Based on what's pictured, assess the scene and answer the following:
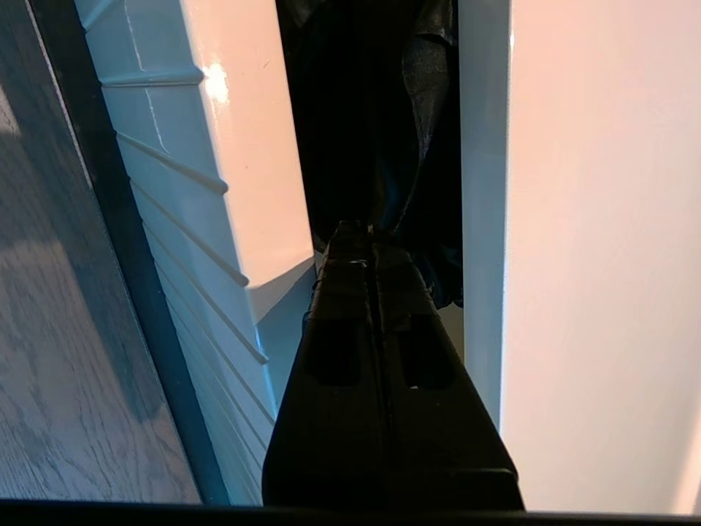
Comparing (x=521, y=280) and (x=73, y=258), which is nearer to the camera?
(x=521, y=280)

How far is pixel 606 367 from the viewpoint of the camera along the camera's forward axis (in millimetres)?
217

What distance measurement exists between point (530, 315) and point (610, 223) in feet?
0.158

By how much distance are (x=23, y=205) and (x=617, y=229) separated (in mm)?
468

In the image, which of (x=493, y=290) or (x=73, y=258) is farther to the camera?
(x=73, y=258)

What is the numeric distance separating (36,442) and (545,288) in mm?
551

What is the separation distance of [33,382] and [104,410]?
8.3cm

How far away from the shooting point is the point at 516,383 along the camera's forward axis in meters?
0.178

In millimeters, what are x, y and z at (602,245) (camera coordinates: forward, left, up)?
(182, -94, 7)

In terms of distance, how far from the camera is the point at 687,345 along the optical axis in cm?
26.3

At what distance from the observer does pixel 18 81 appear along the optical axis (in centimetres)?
38.7

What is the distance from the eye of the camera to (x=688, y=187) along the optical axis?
8.07 inches

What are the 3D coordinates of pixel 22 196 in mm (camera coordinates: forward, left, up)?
(414, 303, 61)

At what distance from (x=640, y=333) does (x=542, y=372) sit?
73 millimetres

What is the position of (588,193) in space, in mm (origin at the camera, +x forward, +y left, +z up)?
(167, -82, 24)

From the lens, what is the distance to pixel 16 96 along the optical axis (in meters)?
0.389

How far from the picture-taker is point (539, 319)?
17.4 centimetres

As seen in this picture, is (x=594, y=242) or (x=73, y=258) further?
(x=73, y=258)

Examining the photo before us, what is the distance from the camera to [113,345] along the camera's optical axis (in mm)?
502

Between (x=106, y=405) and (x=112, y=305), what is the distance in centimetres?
12.4

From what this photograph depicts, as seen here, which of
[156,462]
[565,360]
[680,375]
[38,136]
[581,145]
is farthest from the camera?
[156,462]

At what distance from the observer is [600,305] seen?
197mm

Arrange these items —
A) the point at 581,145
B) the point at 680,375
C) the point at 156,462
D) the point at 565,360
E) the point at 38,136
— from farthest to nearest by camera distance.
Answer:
the point at 156,462 > the point at 38,136 > the point at 680,375 > the point at 565,360 > the point at 581,145
